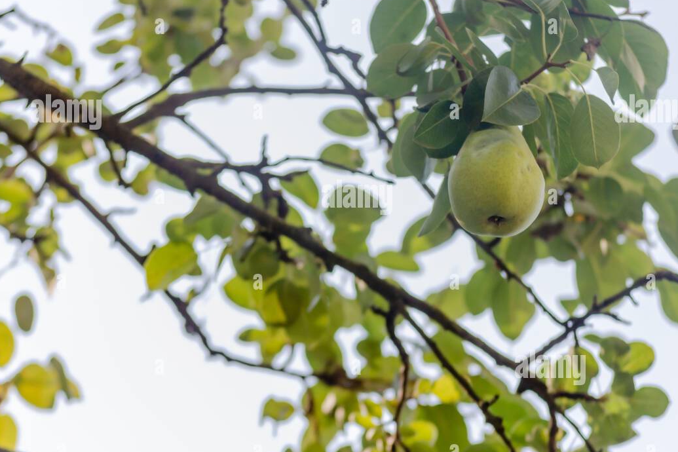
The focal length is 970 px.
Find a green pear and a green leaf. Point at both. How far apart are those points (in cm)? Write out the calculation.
Green pear: at (496, 183), depth ≈ 65.2 cm
Green leaf: at (557, 131), depth ≈ 69.8 cm
Difference across the image ≈ 6.4 cm
Depth difference = 69.8 − 65.2 = 4.6 cm
Distance = √(difference across the image² + depth difference²) = √(6.4² + 4.6²) = 7.9 cm
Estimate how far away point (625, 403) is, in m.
0.912
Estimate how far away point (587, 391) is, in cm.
92.9
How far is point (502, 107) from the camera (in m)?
0.628
